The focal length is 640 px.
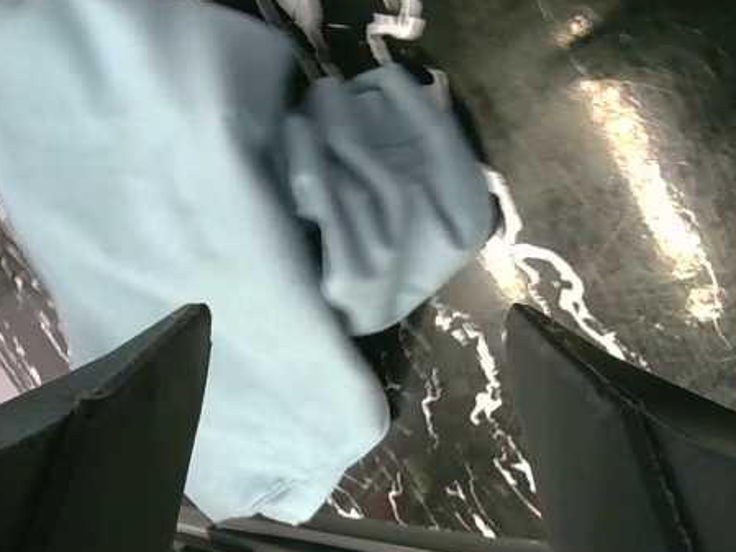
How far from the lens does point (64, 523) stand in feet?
0.260

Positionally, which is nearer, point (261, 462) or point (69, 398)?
point (69, 398)

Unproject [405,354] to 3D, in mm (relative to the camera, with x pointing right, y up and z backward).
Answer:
(17, -34, -286)

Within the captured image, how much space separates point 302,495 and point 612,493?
35.5 cm

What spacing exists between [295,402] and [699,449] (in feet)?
0.844

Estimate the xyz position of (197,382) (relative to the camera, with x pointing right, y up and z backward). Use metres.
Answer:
(-0.037, -0.023, -0.141)

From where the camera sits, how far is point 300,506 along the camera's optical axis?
42.9 centimetres

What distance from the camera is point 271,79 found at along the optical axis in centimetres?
20.4

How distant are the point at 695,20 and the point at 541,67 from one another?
0.042m

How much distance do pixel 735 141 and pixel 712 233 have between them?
0.028 meters

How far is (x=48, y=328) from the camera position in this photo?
0.568 metres

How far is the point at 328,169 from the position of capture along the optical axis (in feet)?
0.664

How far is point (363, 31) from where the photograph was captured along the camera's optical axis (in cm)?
21.1

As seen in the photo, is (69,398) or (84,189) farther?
(84,189)

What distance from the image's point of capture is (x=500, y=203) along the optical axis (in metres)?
0.214

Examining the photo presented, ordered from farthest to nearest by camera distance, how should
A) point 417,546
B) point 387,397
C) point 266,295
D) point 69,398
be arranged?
point 417,546 > point 387,397 > point 266,295 > point 69,398

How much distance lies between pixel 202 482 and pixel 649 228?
39.7 cm

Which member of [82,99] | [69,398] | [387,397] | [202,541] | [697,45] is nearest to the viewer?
[69,398]

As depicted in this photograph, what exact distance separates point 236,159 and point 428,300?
101mm

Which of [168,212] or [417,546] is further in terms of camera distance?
[417,546]

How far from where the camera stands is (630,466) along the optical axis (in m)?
0.084

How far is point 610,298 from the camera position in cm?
20.8

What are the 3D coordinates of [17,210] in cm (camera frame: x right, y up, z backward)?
(-16.5, 3.1, -29.7)
